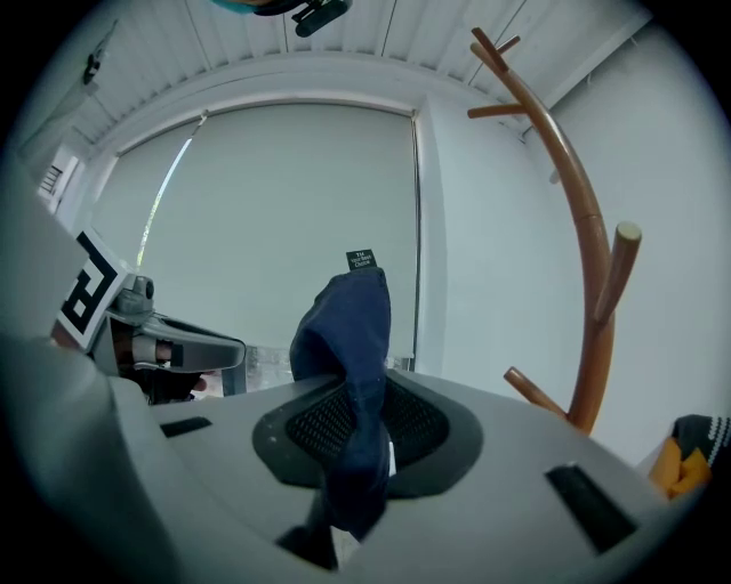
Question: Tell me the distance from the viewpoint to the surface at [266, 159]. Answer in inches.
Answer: 31.3 inches.

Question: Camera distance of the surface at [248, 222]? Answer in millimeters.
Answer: 739 millimeters.

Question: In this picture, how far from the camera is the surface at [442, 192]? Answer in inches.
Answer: 26.6 inches.

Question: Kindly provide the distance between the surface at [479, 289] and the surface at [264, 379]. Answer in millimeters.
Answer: 1271 millimeters.

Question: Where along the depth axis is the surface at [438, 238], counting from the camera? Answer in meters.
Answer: 0.710 meters.

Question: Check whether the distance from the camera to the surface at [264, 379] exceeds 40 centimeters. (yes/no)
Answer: Yes.

